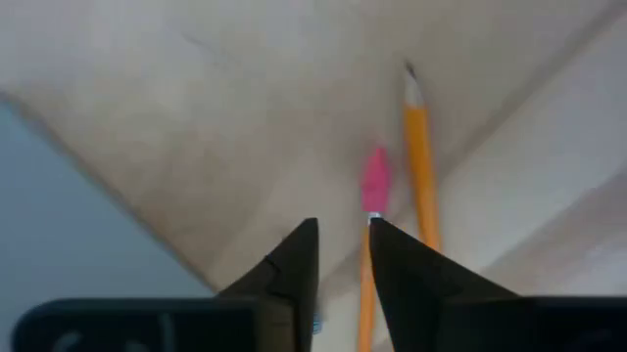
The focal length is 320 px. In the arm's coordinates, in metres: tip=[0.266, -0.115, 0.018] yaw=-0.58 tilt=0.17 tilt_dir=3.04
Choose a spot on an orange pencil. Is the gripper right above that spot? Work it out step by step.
Orange pencil: at (416, 123)
Spot straight below the gripper: (349, 202)
Error right in the image ≈ 0.023 m
Error up in the image ≈ 0.034 m
Image right, in the arm's axes = (cos(yaw), sin(yaw)) = (cos(-0.58), sin(-0.58)) = (0.836, -0.548)
Image up, in the arm's axes = (-sin(yaw), cos(yaw)) = (0.548, 0.836)
Move = error right × image right + error up × image up = 0.023 × (0.836, -0.548) + 0.034 × (0.548, 0.836) = (0.038, 0.016) m
Goal = tip + move = (0.266, -0.115) + (0.038, 0.016) = (0.304, -0.099) m
Distance to move = √(0.038² + 0.016²) = 0.041 m
Lined up (within 0.02 m)? 0.041 ≥ 0.02, so no
